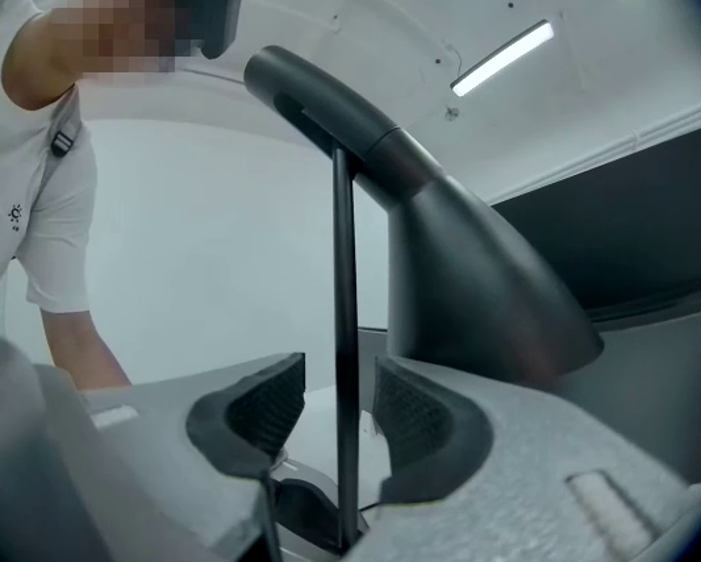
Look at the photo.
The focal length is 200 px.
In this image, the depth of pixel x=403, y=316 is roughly 115mm.
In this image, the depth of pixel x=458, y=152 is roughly 2664mm.
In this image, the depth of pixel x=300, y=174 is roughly 1527mm.
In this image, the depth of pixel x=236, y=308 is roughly 1106mm.
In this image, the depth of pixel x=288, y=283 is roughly 1328mm.
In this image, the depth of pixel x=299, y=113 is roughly 102mm.
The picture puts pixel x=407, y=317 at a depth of 114mm.
